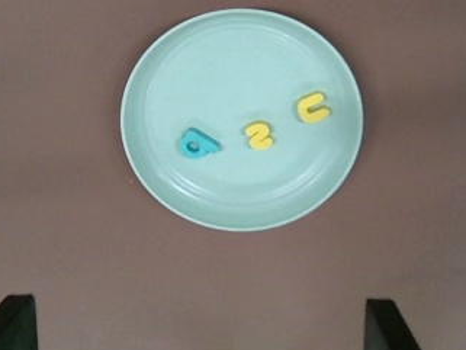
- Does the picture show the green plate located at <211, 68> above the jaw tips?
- Yes.
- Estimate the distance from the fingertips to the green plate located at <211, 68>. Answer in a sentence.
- From the end effector fingertips to the green plate located at <211, 68> it is 0.316 m.
